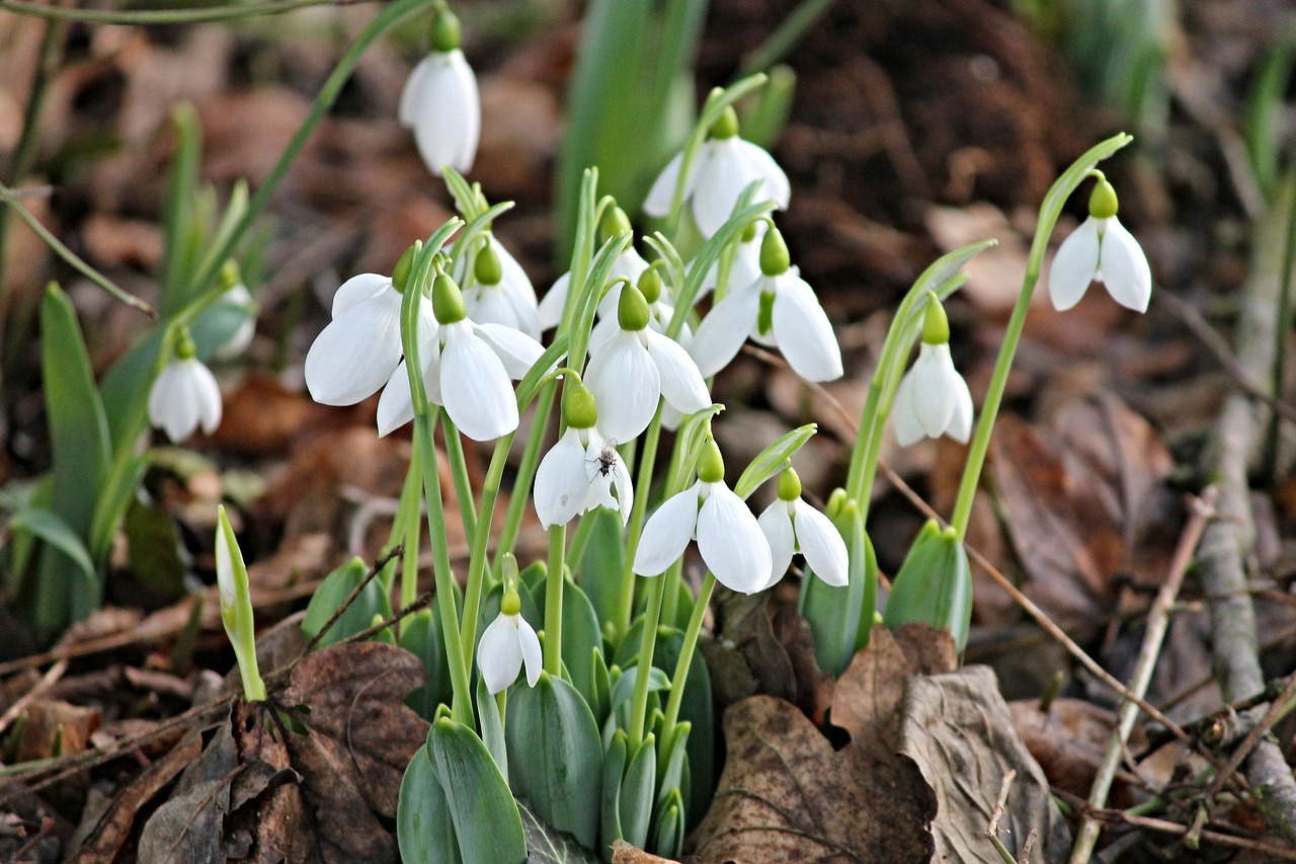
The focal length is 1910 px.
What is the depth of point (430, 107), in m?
0.465
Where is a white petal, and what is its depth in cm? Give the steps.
Pixel: (355, 351)
Edges: (318, 401), (399, 295)
Span in pixels = √((399 − 318)² + (401 − 295)²) = 133 px
Physical span ≈ 2.4 cm
Depth = focal length × physical span ÷ span in pixels = 1910 × 2.4 ÷ 133 = 34.5 cm
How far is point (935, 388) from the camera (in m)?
0.400
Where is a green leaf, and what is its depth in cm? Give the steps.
Pixel: (556, 756)
Edges: (541, 674), (582, 845)
Span in pixels = √((582 − 541)² + (845 − 674)²) = 176 px
Physical span ≈ 3.6 cm
Depth = focal length × physical span ÷ span in pixels = 1910 × 3.6 ÷ 176 = 39.1 cm
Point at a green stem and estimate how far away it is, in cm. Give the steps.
Pixel: (687, 652)
Edges: (664, 738), (709, 571)
Span in pixels = √((709 − 664)² + (738 − 571)²) = 173 px
Physical span ≈ 3.4 cm
Depth = focal length × physical span ÷ span in pixels = 1910 × 3.4 ÷ 173 = 37.5 cm
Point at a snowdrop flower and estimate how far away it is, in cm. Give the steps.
Pixel: (464, 370)
Edges: (387, 434), (504, 326)
Span in pixels = √((504 − 387)² + (434 − 326)²) = 159 px
Physical span ≈ 2.8 cm
Depth = focal length × physical span ÷ span in pixels = 1910 × 2.8 ÷ 159 = 33.6 cm
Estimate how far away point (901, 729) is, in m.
0.400
